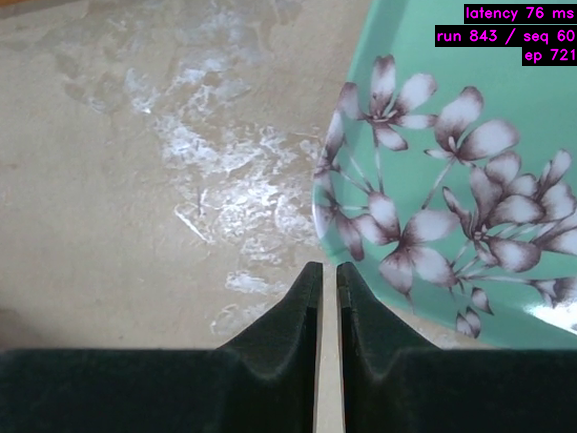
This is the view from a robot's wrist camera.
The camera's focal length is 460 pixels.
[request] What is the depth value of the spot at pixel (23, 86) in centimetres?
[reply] Approximately 23.5 cm
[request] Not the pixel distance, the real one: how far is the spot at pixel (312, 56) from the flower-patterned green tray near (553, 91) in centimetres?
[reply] Approximately 10.0 cm
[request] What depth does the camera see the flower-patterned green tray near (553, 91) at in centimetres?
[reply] Approximately 17.2 cm
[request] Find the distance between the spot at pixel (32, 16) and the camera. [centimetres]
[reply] Approximately 22.8 cm
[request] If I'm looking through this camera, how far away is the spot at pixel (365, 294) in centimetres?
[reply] Approximately 11.0 cm
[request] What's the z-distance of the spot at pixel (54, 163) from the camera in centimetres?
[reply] Approximately 23.8 cm
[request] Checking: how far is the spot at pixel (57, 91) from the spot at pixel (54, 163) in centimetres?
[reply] Approximately 3.5 cm
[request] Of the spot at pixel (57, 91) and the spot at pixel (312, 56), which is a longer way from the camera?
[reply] The spot at pixel (57, 91)
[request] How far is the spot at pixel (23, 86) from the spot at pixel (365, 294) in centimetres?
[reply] Approximately 21.1 cm
